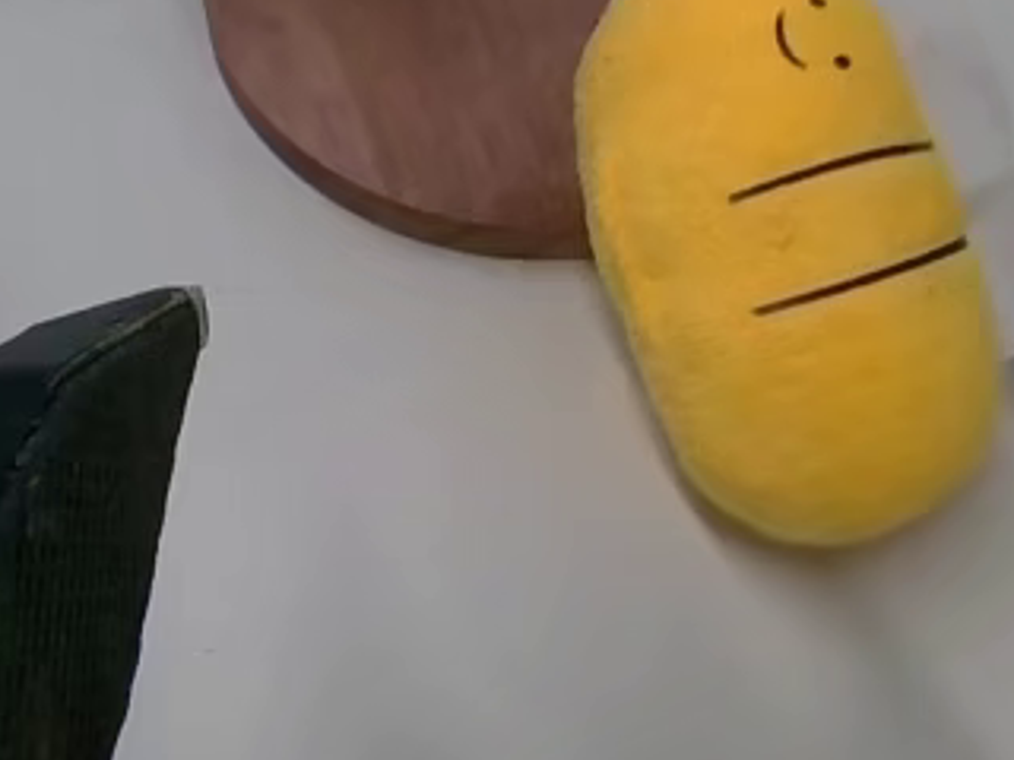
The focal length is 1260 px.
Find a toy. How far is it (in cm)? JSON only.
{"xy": [787, 258], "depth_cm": 20.2}
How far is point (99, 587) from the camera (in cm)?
7.9
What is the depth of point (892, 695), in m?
0.22
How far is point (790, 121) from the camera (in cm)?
20.7
